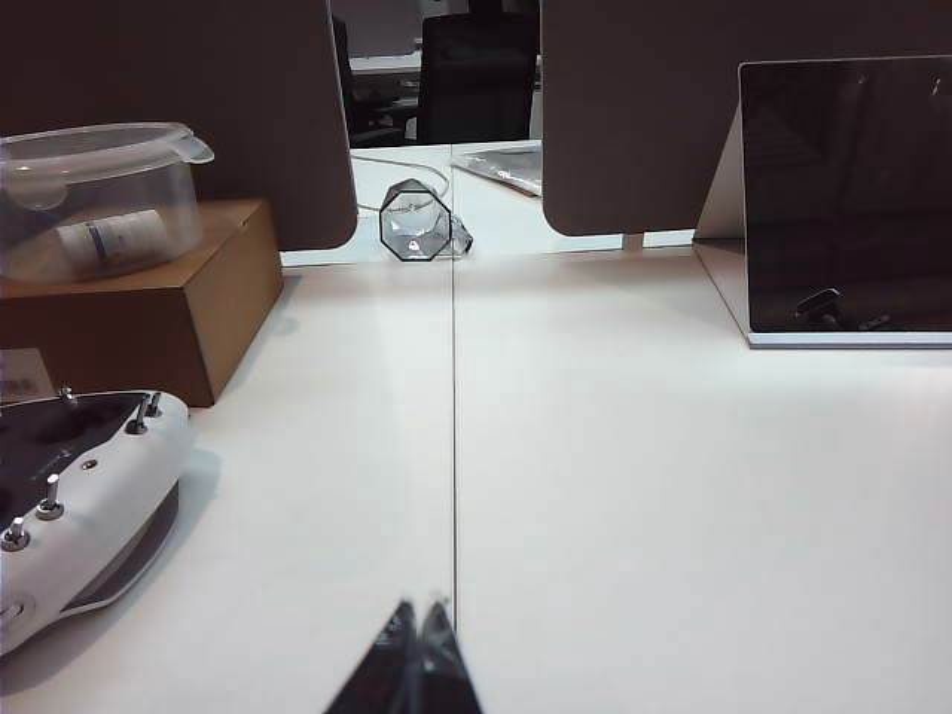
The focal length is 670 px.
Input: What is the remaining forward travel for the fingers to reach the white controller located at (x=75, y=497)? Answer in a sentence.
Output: In the gripper's forward direction, the gap from the tips to the white controller located at (x=75, y=497) measures 16.8 centimeters.
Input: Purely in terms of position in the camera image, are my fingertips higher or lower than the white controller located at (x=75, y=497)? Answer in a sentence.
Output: The fingertips are lower in the camera image.
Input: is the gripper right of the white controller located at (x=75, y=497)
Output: yes
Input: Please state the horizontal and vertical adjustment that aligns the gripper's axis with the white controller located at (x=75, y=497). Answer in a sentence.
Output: To center the white controller located at (x=75, y=497) on the tool axis, the gripper moves 17.6 centimeters left and 12.1 centimeters down.
